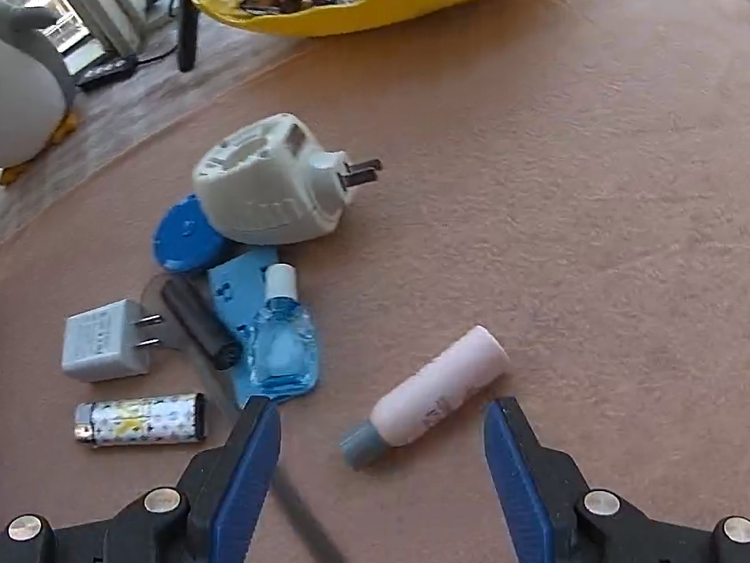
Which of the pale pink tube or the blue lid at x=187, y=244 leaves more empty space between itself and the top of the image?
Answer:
the pale pink tube
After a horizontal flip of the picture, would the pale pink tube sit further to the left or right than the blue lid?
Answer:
left
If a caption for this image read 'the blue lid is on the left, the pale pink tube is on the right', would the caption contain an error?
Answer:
no
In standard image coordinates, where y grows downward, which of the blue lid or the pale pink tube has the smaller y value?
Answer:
the blue lid
